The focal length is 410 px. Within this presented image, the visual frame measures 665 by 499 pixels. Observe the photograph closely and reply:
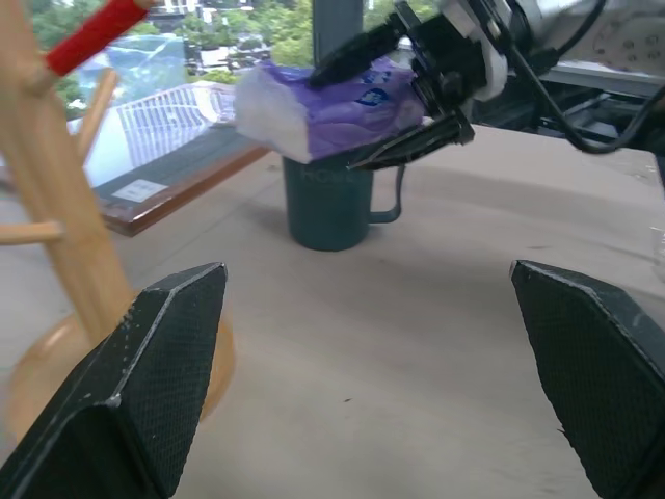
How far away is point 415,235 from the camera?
36.2 centimetres

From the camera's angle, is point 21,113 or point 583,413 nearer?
point 583,413

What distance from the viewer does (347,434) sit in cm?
21.1

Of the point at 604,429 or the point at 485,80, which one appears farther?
the point at 485,80

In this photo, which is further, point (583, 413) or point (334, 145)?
point (334, 145)

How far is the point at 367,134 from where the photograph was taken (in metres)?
0.271

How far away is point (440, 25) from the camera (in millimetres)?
239

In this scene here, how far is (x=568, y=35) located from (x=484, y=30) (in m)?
0.074

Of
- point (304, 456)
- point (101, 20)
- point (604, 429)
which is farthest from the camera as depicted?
point (304, 456)

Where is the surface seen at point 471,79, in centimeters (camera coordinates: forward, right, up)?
(24.1, 8.2, 10.2)

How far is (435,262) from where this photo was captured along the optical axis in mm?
329

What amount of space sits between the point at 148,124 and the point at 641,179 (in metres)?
0.621

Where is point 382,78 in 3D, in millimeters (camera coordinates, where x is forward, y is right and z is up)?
(277, 34, 117)

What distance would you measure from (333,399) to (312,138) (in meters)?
0.157

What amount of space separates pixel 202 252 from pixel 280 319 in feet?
0.361

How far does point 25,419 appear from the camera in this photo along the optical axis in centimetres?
20.3

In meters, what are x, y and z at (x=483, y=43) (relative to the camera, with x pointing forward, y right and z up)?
(0.229, 0.085, 0.118)

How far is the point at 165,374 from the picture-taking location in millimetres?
67

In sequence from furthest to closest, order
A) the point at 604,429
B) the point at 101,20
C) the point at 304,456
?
the point at 304,456 → the point at 101,20 → the point at 604,429

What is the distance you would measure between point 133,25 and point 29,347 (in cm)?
20.6

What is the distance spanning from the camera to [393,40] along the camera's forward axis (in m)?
0.267

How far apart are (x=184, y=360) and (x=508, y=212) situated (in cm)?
37.8

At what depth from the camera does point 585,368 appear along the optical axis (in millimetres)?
72
